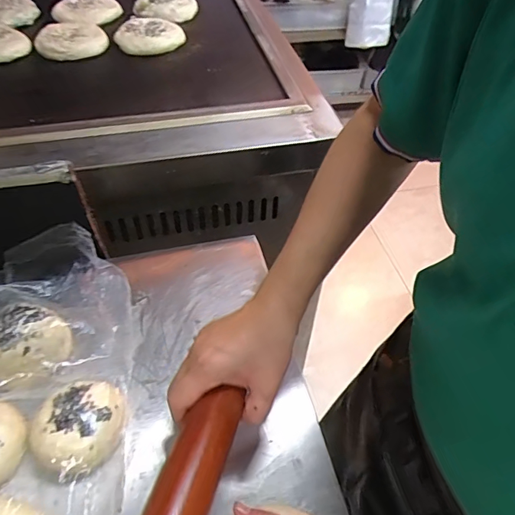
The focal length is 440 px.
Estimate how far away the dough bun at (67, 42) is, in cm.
82.8
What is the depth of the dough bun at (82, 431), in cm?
40.6
